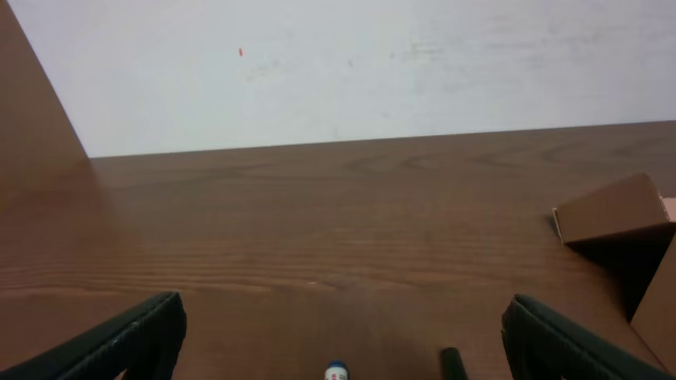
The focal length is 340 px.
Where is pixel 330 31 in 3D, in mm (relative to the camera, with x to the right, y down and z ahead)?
(-17, -246, 528)

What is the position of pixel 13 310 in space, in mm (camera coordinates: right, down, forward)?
(-329, 121, 342)

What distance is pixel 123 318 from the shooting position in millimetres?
75

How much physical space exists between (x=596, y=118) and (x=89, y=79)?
877mm

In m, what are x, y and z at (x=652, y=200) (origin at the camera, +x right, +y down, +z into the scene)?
(0.210, 0.006, 0.229)

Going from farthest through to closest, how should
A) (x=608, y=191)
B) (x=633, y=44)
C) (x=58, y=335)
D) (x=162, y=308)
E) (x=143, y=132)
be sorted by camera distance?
(x=143, y=132)
(x=633, y=44)
(x=58, y=335)
(x=608, y=191)
(x=162, y=308)

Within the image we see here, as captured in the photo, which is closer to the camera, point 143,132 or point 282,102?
point 282,102

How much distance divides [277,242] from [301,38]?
0.331 meters

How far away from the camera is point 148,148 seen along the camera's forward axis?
667 millimetres

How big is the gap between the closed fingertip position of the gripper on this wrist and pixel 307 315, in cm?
22.3

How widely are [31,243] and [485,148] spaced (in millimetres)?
660

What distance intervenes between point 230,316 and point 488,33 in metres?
0.517

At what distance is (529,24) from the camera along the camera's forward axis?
19.79 inches

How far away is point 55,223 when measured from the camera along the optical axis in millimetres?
484

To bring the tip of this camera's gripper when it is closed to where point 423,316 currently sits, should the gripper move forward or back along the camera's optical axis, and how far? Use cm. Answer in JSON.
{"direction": "forward", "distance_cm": 19.5}

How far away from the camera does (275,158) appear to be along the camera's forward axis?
592mm

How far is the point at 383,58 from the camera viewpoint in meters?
0.542

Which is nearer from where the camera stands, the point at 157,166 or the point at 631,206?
the point at 631,206

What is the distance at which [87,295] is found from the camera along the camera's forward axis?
0.351 meters

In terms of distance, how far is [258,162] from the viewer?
0.591 meters

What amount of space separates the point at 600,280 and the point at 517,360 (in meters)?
0.285

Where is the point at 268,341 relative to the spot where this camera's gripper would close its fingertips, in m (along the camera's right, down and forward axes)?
(-0.059, 0.092, 0.188)

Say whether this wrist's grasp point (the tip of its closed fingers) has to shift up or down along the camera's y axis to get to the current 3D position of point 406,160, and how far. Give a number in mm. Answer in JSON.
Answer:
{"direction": "up", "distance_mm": 80}

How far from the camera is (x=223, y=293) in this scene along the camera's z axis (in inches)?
13.19

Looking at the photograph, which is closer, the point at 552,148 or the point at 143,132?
the point at 552,148

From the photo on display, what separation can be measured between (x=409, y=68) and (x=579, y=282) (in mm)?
384

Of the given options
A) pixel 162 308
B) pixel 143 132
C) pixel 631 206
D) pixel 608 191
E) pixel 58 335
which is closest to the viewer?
pixel 162 308
